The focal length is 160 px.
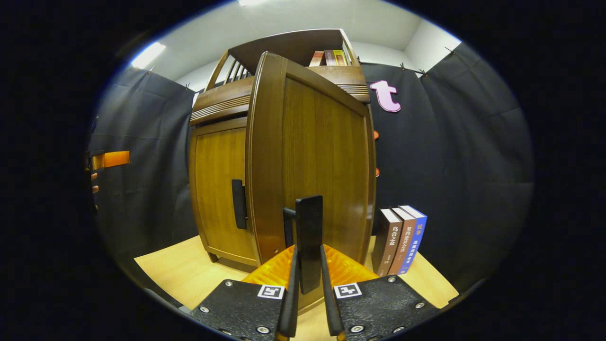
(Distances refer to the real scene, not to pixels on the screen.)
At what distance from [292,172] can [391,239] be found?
41.3 centimetres

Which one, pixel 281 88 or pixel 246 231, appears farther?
pixel 246 231

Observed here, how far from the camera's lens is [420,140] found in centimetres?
74.1

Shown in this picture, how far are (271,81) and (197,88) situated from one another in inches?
61.51

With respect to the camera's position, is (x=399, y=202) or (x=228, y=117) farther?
(x=399, y=202)

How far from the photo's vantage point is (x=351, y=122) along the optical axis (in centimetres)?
28.2

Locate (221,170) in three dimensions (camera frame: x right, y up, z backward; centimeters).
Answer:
(-24.5, 1.1, -40.0)

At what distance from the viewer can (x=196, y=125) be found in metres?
0.401

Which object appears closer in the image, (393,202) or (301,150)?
(301,150)

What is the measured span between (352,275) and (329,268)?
2.2 centimetres

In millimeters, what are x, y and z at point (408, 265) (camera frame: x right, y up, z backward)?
(392, -390, -363)

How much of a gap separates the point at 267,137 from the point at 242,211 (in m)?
0.281

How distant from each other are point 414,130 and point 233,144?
39.85 inches

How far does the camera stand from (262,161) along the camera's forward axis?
155mm

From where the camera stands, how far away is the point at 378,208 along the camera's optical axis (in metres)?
0.834

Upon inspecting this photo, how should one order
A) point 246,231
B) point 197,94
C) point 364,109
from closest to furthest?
point 364,109 → point 246,231 → point 197,94

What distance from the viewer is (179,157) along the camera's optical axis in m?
0.915

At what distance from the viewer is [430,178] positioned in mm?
720

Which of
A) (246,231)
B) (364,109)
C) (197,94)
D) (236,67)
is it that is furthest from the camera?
(197,94)

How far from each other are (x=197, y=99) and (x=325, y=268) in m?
0.653

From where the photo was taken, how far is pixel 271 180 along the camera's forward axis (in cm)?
16.3

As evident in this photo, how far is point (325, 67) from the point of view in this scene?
32.5cm

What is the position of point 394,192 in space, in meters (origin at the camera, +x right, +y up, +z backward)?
(0.555, -0.131, -0.804)
